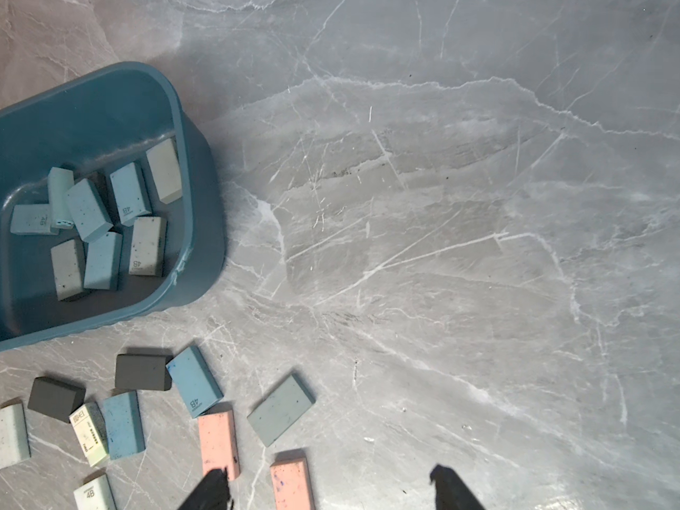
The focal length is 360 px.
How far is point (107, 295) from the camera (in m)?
0.30
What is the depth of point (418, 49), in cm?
26.8
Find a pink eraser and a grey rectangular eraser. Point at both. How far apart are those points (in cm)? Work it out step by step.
Pink eraser: pixel (291, 479), depth ≈ 24.1 cm
Grey rectangular eraser: pixel (277, 413), depth ≈ 24.9 cm
Offset in the image plane ≈ 4.1 cm
Depth offset = 24.9 − 24.1 = 0.8 cm
Distance = √(offset in the image plane² + depth offset²) = √(4.1² + 0.8²) = 4.2 cm
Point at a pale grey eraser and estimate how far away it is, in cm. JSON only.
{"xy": [150, 226], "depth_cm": 28.5}
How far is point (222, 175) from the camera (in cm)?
29.2
